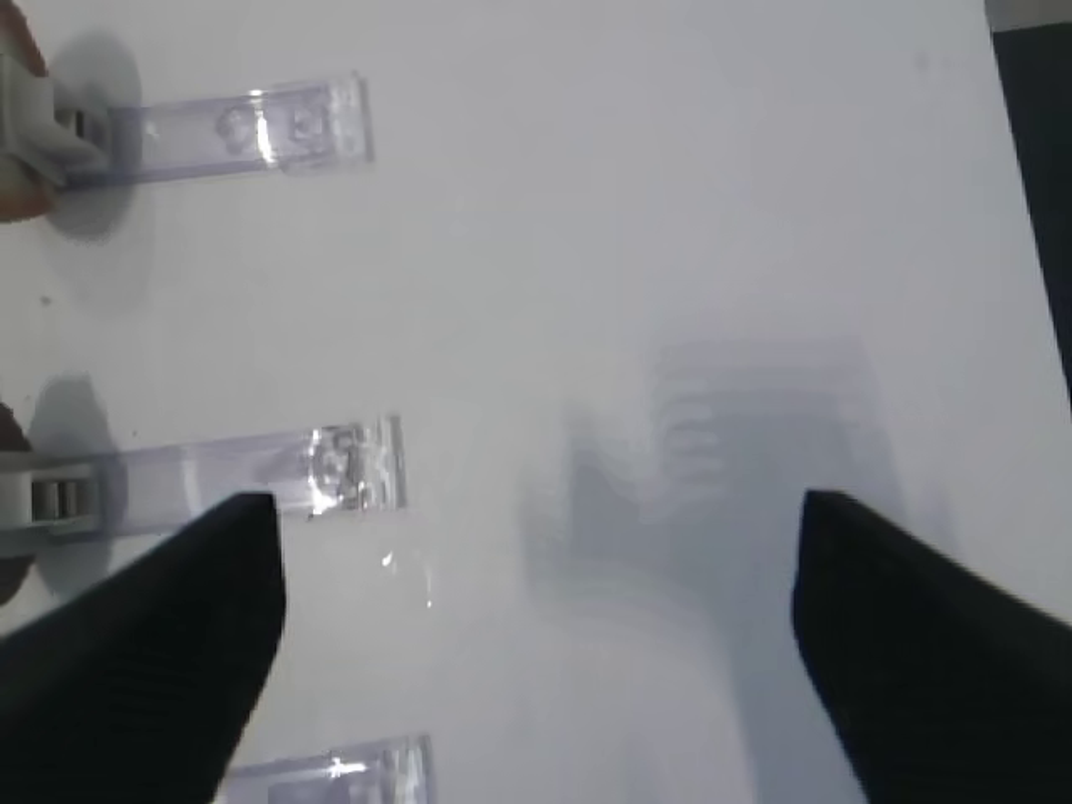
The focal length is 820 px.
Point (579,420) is 0 centimeters above the tabletop.
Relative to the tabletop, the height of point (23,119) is 5 centimeters.
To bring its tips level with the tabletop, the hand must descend 20 centimeters.
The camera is 33 centimeters above the tabletop.
